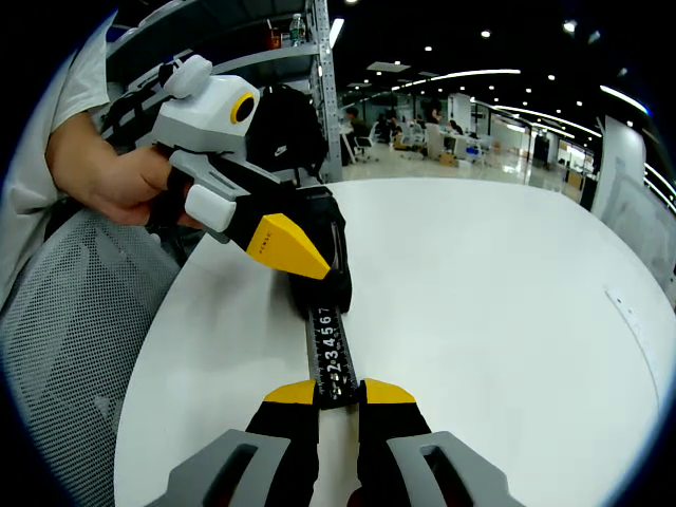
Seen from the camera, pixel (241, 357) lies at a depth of 149 mm.
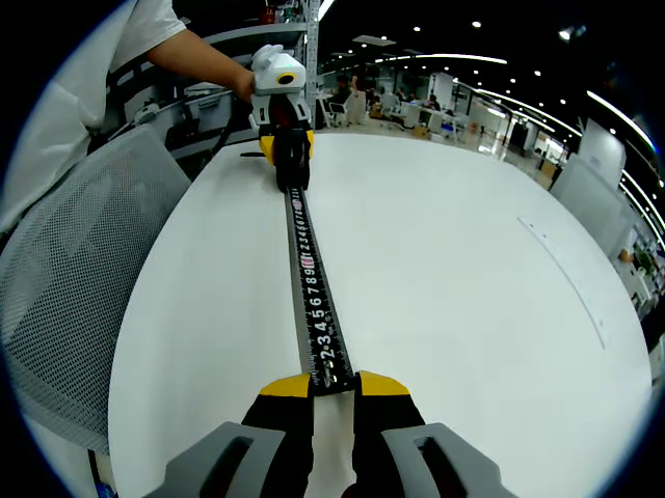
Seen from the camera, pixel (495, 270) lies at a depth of 204 mm.
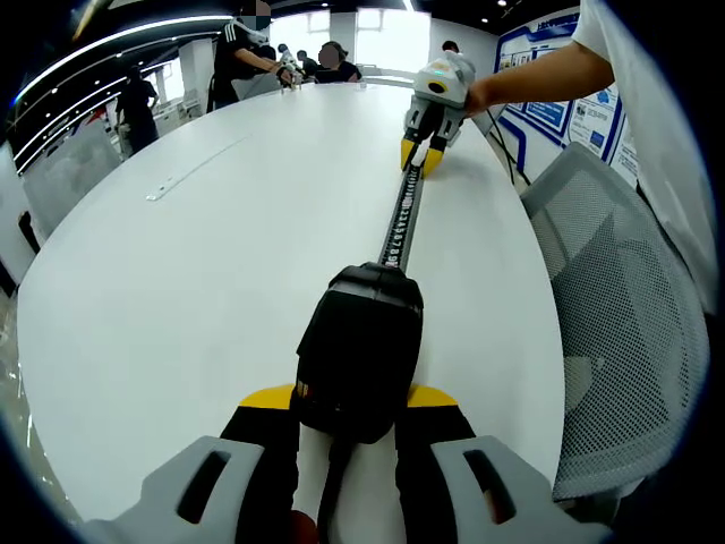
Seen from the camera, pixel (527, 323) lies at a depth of 192 mm.
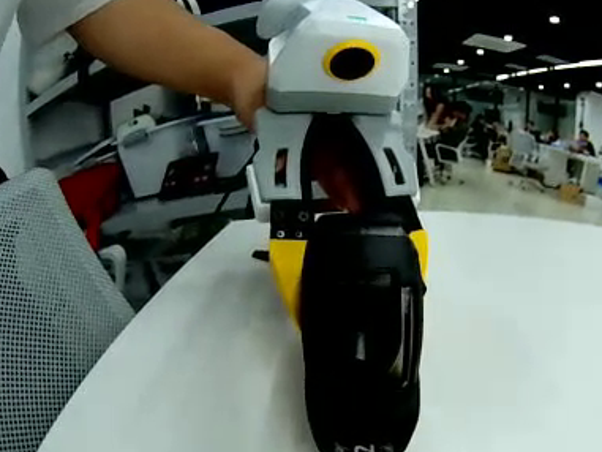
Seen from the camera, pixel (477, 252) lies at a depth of 313 mm.
